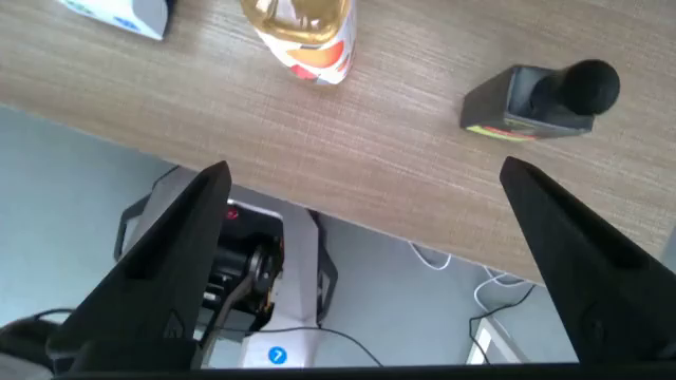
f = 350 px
depth of the point at (110, 167)
(A) 219cm
(B) 57cm
(C) 111cm
Answer: C
Work out how far the point at (60, 292) is from the camera's viewpoint.
(A) 115cm
(B) 65cm
(C) 21cm
(D) 37cm
Answer: A
How far back from the lens is the point at (223, 75)?
(A) 34cm
(B) 57cm
Answer: A
How far away does the point at (619, 154) sit from the point where this was shot?
(A) 8cm
(B) 32cm
(C) 16cm
(D) 4cm
Answer: B
